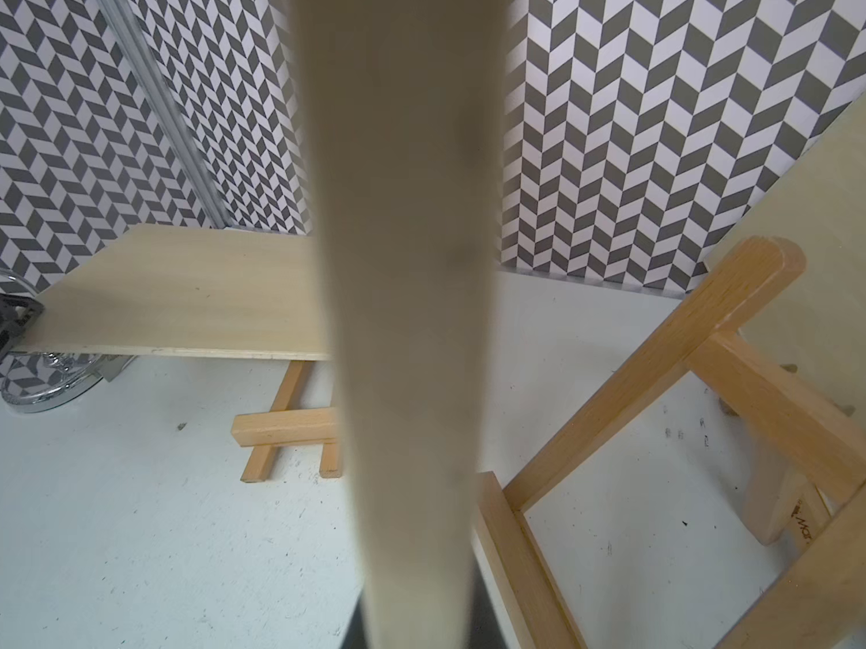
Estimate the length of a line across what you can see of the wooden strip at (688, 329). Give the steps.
True span ≈ 21.4 cm
Edges: (505, 490), (789, 242)
Apparent span = √((789 - 505)² + (490 - 242)²) = 377 px
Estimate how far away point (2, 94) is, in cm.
55.1
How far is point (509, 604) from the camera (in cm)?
26.0
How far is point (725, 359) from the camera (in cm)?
16.8
